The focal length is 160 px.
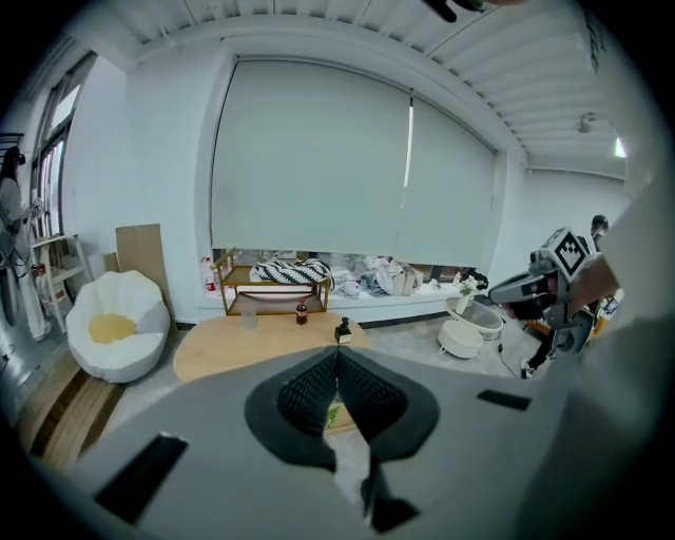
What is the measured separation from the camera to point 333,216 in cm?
134.2

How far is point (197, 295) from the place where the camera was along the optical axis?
3.526 ft

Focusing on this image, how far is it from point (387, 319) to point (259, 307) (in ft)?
4.192

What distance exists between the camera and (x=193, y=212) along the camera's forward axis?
88.1 centimetres

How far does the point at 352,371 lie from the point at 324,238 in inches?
53.04

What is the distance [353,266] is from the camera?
181.2 centimetres

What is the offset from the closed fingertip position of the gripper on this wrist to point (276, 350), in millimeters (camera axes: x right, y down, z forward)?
(-296, 339, 586)

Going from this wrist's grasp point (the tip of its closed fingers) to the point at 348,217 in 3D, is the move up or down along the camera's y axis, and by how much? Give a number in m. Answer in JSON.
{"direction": "up", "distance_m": 0.513}

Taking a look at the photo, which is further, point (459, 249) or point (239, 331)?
point (459, 249)

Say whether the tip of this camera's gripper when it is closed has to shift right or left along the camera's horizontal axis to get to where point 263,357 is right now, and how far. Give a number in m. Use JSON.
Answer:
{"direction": "left", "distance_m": 0.345}

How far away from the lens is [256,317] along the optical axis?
0.905 metres

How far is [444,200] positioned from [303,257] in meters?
1.695

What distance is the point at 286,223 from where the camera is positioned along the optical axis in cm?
126.8

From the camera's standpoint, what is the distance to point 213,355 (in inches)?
22.65

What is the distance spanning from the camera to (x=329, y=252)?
144.8cm

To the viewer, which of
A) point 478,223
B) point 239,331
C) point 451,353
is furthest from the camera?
point 478,223

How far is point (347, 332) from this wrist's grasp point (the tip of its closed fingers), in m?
0.738

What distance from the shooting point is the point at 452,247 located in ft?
5.915

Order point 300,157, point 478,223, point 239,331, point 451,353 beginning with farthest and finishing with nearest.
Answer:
point 478,223, point 451,353, point 300,157, point 239,331

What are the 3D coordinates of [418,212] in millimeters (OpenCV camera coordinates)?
(855, -599, 1520)

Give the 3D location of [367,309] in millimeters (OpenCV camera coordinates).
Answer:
(304, 395, 1530)

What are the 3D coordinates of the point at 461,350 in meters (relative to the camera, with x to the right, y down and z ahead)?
(1.155, 0.754, 1.163)

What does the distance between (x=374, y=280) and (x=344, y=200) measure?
800 millimetres

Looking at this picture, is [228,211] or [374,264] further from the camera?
[374,264]

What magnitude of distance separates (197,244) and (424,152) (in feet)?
7.324

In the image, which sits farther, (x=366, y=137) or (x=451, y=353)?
(x=451, y=353)

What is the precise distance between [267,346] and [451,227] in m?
2.215
